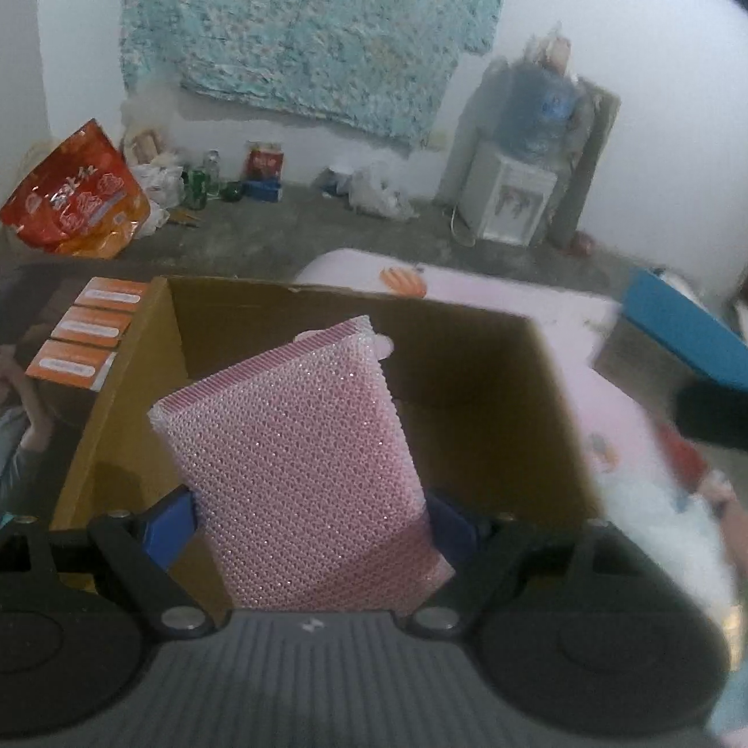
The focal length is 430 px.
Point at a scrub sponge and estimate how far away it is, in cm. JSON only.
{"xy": [307, 461], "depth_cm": 12.4}
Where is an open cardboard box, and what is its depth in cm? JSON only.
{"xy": [480, 357], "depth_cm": 33.1}
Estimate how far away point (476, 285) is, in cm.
53.6
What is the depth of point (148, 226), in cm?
130.4
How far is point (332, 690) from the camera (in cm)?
4.7
